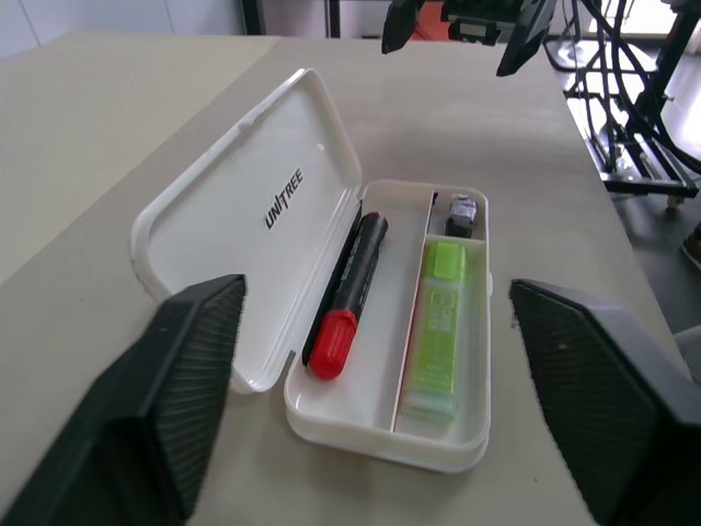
How far do you reckon the open case @ (252, 208) is from the point at (397, 258)? Write numbers in words.
One hundred ten millimetres.
depth check: the point at (397, 258) vs the open case @ (252, 208), which is farther
The point at (397, 258).
Between the point at (239, 286) and the point at (570, 457), what's the distance? Write numbers in words.
Seventy-five millimetres.
Estimate the true distance between the point at (238, 290) and the point at (175, 339). Write numbers in words.
Thirty-two millimetres.
